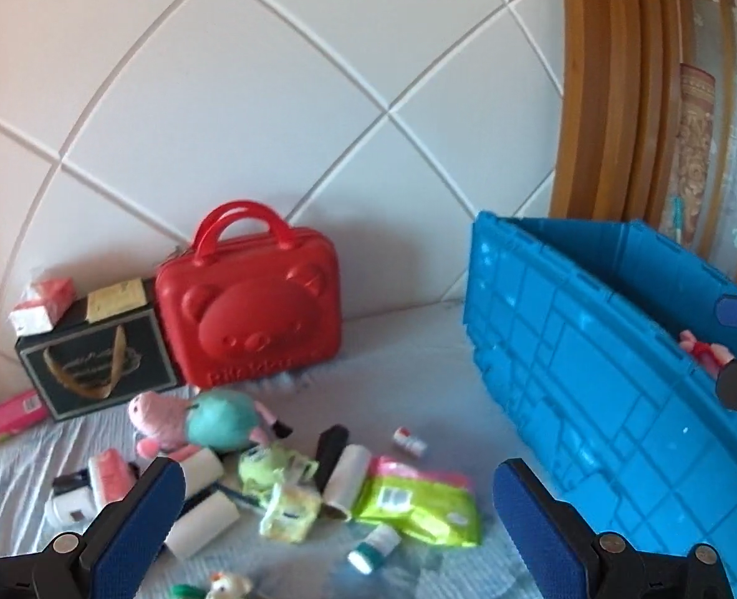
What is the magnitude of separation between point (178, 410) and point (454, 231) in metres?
0.691

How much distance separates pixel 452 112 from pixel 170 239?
2.025 feet

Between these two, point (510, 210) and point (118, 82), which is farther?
point (510, 210)

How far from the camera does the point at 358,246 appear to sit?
0.798 metres

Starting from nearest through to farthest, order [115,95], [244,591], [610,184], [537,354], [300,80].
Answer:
[244,591], [537,354], [115,95], [300,80], [610,184]

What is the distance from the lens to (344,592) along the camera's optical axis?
0.344m

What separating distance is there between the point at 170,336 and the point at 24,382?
456 millimetres

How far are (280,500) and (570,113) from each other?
959 millimetres

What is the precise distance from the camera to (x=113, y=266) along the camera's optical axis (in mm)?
598

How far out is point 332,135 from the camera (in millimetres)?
669

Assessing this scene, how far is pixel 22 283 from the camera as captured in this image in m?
0.515

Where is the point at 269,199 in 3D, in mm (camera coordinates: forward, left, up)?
(678, 178, 187)

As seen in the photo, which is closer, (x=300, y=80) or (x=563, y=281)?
(x=563, y=281)

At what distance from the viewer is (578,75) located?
68.4 centimetres

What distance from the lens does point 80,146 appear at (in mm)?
481

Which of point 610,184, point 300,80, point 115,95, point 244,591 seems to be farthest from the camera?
point 610,184

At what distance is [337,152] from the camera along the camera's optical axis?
689 millimetres

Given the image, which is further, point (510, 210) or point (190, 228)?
point (510, 210)

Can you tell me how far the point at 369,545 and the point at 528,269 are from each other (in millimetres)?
375

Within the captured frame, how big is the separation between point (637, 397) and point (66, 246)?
33.72 inches

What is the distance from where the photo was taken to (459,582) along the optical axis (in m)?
0.355

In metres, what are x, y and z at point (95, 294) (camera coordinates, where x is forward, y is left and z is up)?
(0.551, 0.475, 0.025)

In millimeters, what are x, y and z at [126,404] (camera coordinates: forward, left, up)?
(587, 444, -181)
